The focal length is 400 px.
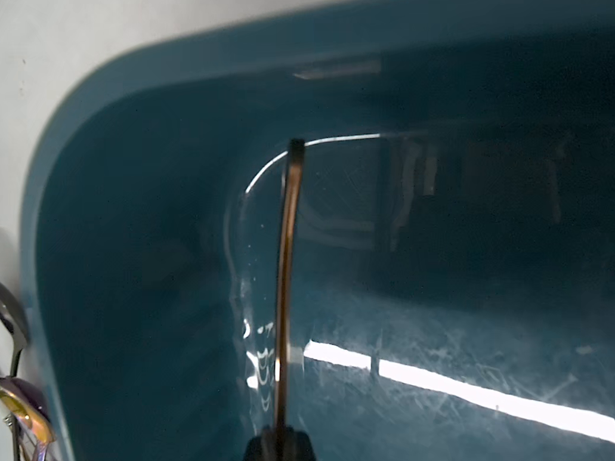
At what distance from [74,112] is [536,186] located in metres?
0.099

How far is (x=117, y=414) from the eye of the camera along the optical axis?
0.106 m

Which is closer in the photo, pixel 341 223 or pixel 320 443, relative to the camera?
pixel 341 223

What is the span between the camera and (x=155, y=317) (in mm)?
114

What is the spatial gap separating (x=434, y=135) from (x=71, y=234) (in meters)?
0.088

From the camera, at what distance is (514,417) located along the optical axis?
0.377ft

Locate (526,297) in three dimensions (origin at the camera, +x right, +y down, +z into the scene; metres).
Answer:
(0.054, 0.016, 0.105)

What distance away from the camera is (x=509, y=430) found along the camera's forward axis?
0.116m

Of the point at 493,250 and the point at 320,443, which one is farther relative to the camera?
the point at 320,443

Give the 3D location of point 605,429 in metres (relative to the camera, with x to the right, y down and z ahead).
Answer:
(0.074, 0.046, 0.106)

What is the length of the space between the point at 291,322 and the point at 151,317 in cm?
4.6

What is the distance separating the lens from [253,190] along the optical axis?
0.126 metres

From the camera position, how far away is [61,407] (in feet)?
0.303

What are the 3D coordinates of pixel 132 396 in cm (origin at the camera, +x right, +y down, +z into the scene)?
(-5.0, 4.4, 11.0)

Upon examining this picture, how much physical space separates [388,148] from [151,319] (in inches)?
3.13

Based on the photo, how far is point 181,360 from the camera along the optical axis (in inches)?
4.92

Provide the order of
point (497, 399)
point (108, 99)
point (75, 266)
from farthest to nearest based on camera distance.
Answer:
point (497, 399) > point (75, 266) > point (108, 99)

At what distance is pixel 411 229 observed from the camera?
11.1 centimetres

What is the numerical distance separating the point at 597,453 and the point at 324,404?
0.248 ft

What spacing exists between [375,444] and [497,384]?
0.150ft

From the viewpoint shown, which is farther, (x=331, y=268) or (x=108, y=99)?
(x=331, y=268)

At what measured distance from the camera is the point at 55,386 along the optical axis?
91mm

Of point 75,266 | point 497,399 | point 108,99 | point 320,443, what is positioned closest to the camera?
point 108,99
